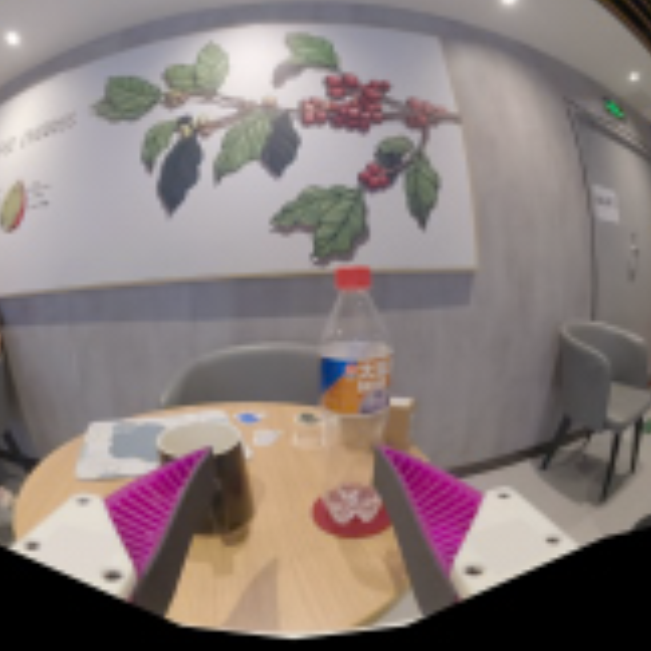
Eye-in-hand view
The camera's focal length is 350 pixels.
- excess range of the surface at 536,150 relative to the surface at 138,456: 1.00m.
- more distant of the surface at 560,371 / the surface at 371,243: The surface at 560,371.
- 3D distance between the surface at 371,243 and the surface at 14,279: 1.73m.
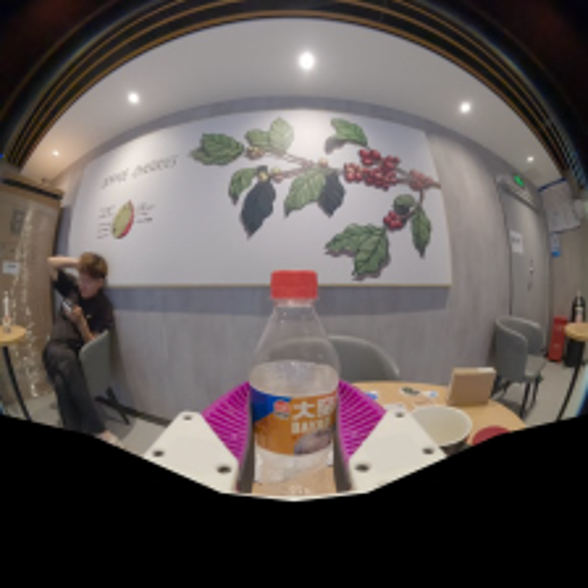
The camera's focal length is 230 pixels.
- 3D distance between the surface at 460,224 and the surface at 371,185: 0.78m.
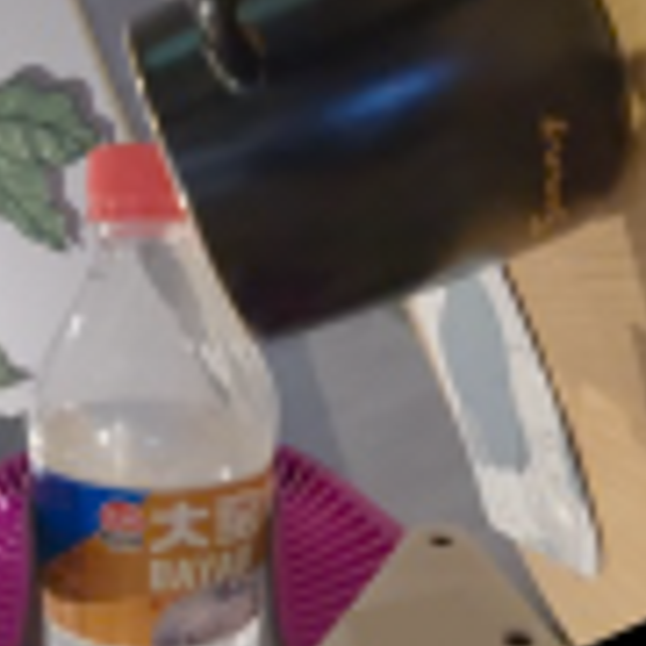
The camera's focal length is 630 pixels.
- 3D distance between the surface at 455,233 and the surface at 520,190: 0.02m.
